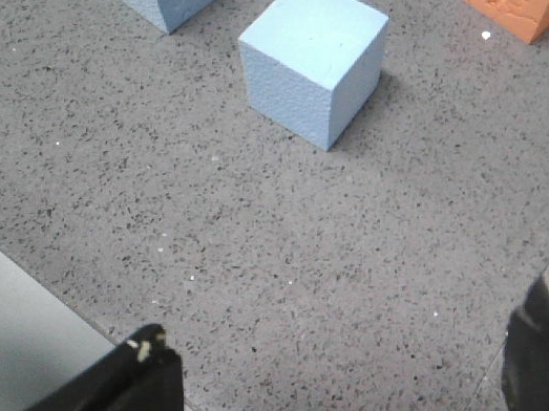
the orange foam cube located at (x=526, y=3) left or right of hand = Right
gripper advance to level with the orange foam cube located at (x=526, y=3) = 0.26 m
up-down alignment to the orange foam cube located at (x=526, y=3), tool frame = Up by 0.08 m
